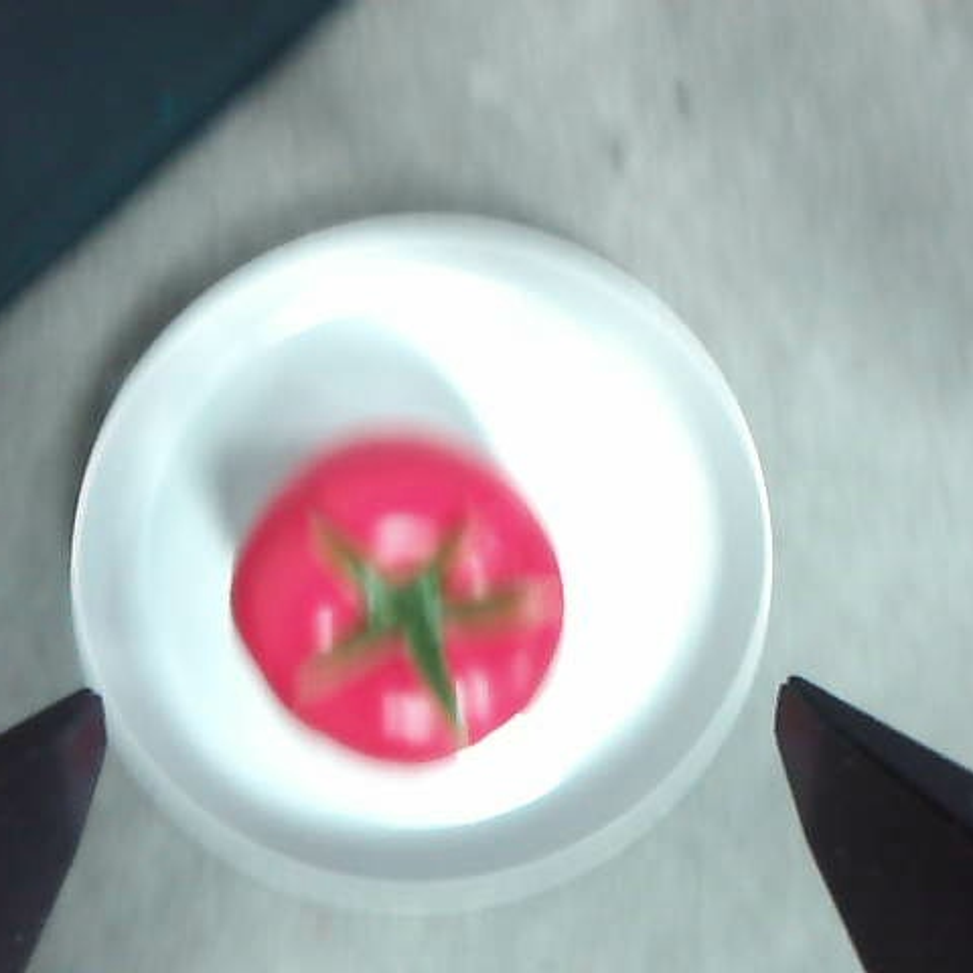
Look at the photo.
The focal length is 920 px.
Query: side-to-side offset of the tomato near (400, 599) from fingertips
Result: Left 1.1 centimetres
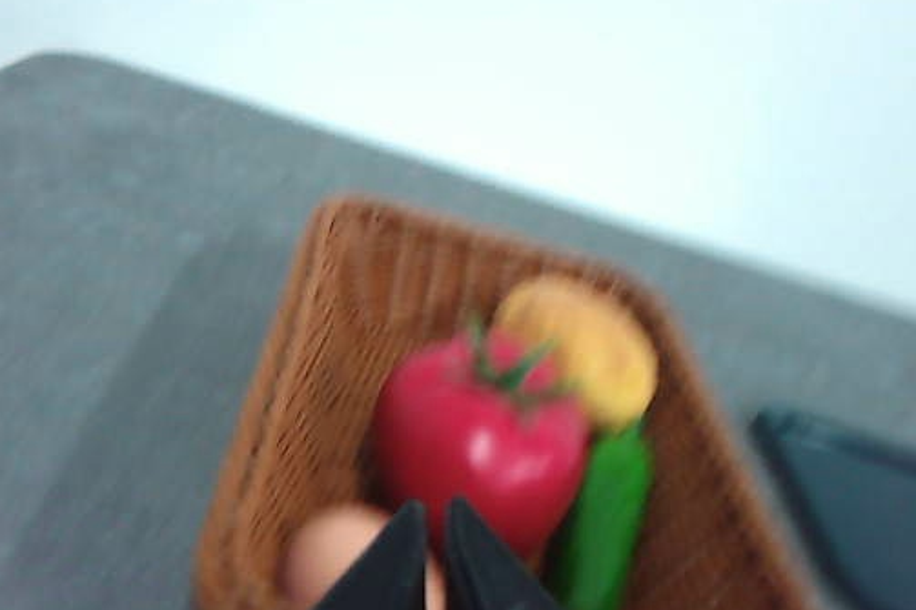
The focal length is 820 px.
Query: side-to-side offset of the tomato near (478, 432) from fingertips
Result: Right 1.3 centimetres
